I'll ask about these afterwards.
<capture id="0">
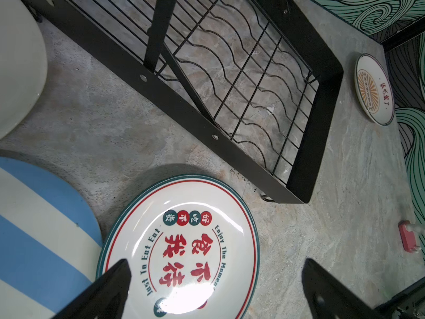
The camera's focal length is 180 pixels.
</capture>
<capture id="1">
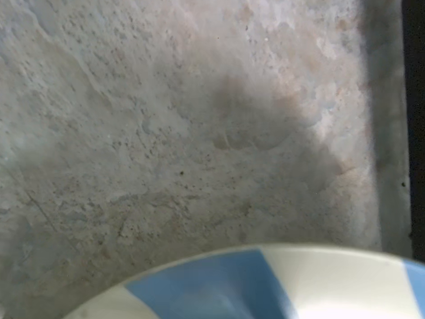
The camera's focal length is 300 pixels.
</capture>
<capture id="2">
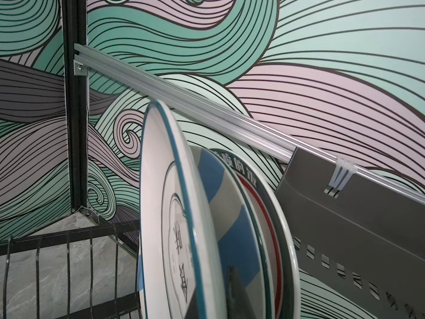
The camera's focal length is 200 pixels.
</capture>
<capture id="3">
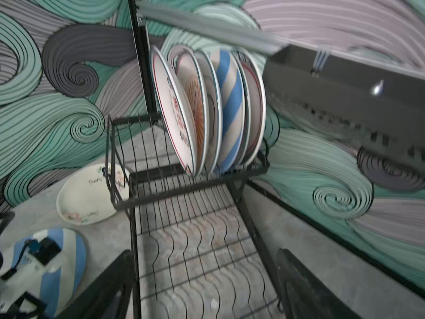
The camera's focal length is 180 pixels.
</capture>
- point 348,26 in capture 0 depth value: 536 mm
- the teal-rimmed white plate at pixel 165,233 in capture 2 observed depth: 181 mm
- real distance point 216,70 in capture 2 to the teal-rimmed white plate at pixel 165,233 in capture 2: 252 mm
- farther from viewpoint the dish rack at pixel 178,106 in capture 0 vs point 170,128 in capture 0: point 170,128 in capture 0
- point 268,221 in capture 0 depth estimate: 298 mm
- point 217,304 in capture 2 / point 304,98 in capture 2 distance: 280 mm
